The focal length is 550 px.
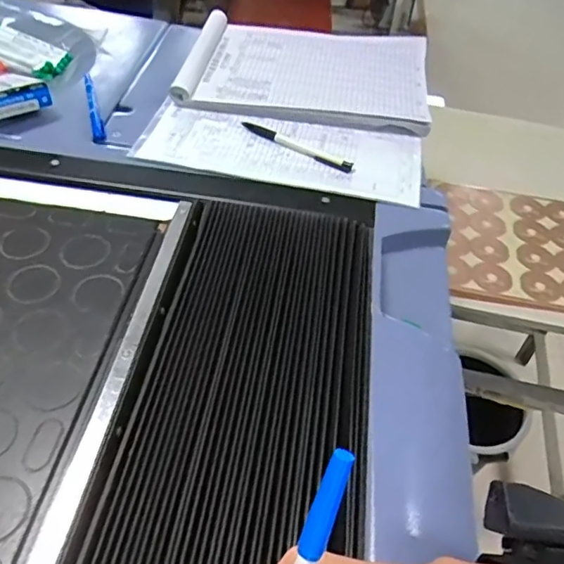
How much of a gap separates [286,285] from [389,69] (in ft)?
1.295

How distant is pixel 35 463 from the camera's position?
356 mm

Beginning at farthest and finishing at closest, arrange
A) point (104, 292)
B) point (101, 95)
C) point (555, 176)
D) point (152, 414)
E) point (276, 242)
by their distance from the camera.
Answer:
point (555, 176), point (101, 95), point (276, 242), point (104, 292), point (152, 414)

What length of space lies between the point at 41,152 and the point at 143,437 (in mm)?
346

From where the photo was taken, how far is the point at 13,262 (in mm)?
468

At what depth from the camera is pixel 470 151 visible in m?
1.220

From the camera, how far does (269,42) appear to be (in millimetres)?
730

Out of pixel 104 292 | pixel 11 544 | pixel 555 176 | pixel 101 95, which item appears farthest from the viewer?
pixel 555 176

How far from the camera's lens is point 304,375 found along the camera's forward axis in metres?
0.410

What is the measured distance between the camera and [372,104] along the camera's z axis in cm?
65.7

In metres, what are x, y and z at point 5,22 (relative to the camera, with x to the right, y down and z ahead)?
(-0.379, -0.355, 0.752)

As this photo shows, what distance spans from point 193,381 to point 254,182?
23.1 cm

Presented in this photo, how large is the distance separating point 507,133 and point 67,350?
0.984 meters

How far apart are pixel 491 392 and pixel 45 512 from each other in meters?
0.761

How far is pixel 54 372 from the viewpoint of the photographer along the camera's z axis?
400 millimetres

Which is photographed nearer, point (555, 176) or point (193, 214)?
point (193, 214)

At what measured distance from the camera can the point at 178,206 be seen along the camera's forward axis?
0.528m

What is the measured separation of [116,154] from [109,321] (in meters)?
0.217

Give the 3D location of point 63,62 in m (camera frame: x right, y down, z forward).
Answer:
(-0.282, -0.284, 0.709)

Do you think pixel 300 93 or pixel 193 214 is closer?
pixel 193 214

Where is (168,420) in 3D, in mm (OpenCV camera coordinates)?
(-80, 97, 385)

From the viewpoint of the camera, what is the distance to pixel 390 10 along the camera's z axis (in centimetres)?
241.9

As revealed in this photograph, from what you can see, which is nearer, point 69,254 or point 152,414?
point 152,414
